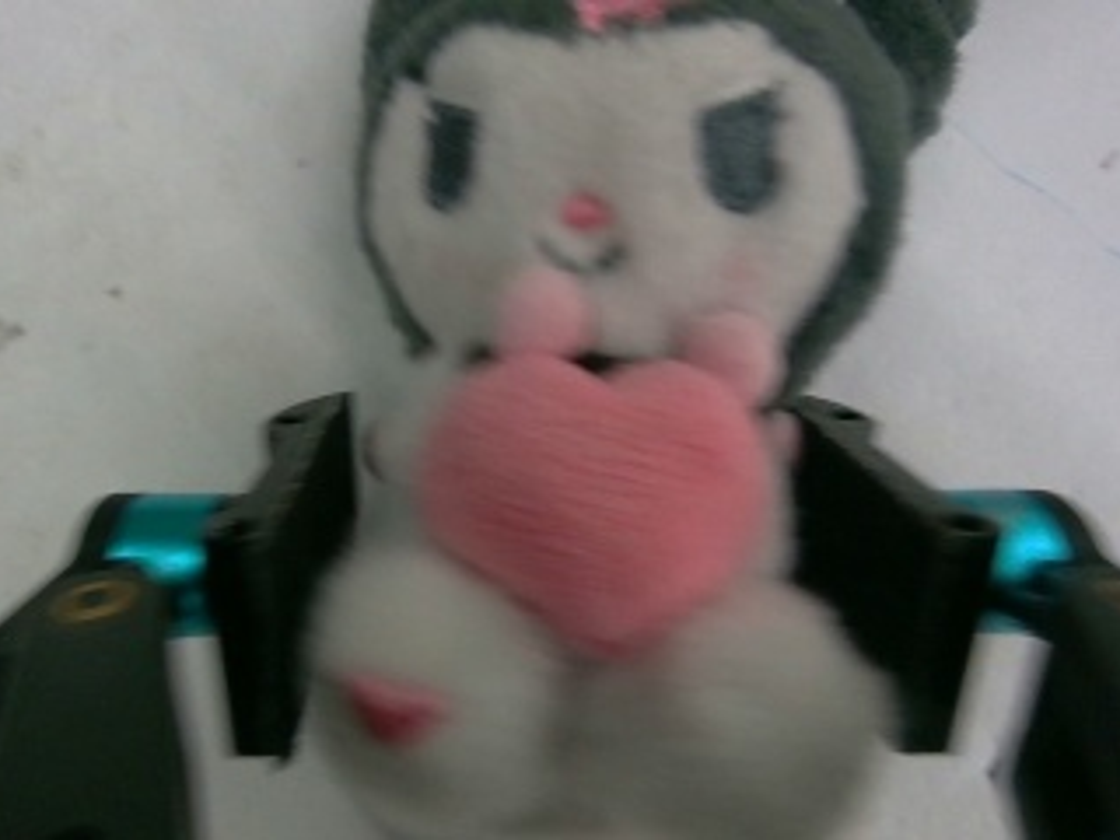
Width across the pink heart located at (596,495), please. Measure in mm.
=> 28 millimetres.
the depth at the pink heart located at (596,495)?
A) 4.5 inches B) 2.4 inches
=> B) 2.4 inches
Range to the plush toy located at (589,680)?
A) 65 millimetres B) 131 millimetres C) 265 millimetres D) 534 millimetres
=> A) 65 millimetres
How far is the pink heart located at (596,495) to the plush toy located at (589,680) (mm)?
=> 16 millimetres.
